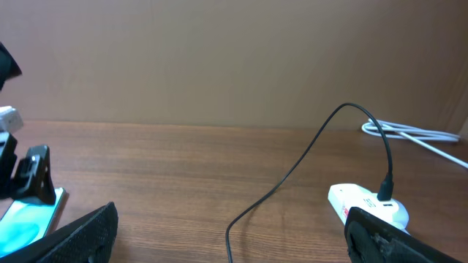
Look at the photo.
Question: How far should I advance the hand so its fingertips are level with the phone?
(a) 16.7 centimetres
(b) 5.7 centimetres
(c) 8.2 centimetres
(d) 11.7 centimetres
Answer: (a) 16.7 centimetres

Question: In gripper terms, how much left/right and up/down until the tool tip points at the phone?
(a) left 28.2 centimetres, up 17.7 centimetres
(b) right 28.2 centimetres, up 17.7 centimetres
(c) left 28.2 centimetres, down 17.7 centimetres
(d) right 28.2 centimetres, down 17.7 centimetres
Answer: (c) left 28.2 centimetres, down 17.7 centimetres

